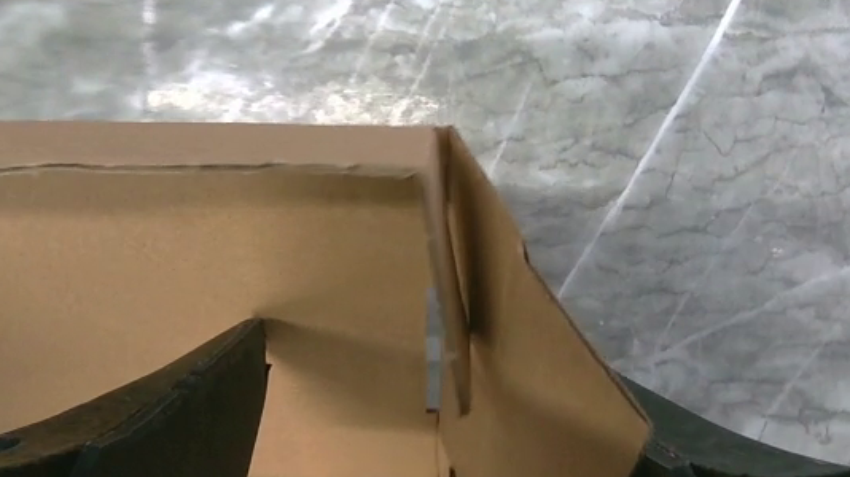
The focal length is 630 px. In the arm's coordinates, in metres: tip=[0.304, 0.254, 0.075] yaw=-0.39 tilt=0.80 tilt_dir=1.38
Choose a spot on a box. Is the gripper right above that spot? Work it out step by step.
Box: pixel (48, 239)
Spot straight below the gripper: (393, 336)
Error right in the picture ≈ -0.071 m
Error up in the picture ≈ 0.025 m
Picture right, in the arm's axes = (cos(yaw), sin(yaw)) = (cos(-0.39), sin(-0.39)) = (0.925, -0.380)
Picture up, in the arm's axes = (-sin(yaw), cos(yaw)) = (0.380, 0.925)
Move = error right * picture right + error up * picture up = -0.071 * (0.925, -0.380) + 0.025 * (0.380, 0.925) = (-0.056, 0.050) m
New position = tip + move = (0.304, 0.254) + (-0.056, 0.050) = (0.248, 0.304) m
Length of the move = sqrt((-0.056)^2 + 0.050^2) = 0.075 m
Lined up (within 0.02 m)? 0.075 >= 0.02, so no
